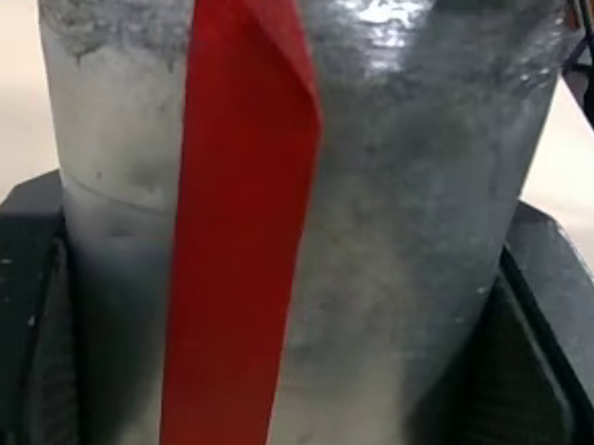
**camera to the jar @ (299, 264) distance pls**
6.3 centimetres

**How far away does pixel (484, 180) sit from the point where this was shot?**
6.6 centimetres

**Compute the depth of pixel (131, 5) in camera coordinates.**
5.8 centimetres

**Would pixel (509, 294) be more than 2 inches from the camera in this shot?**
yes

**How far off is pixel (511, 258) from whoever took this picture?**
7.6 centimetres

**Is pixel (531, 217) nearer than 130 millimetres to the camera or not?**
yes

